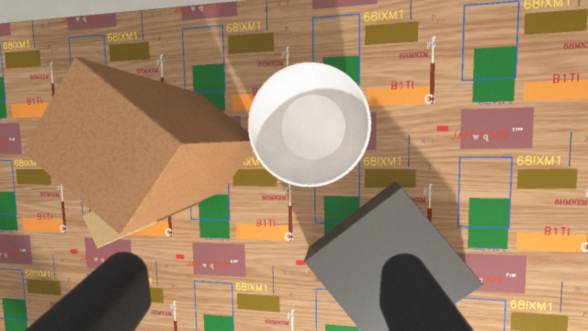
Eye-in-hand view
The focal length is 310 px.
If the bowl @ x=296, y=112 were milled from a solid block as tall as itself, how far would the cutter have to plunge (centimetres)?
approximately 5.0 centimeters

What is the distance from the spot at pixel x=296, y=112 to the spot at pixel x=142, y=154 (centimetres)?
approximately 19.8 centimeters

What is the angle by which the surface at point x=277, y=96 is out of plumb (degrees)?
approximately 28°

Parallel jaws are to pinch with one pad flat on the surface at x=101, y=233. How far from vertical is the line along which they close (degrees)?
approximately 0°

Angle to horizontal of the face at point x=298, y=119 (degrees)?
approximately 0°

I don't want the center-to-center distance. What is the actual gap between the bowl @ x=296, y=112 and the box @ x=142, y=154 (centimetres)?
approximately 0.5 centimeters

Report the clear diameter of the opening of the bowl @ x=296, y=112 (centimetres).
approximately 12.1 centimeters

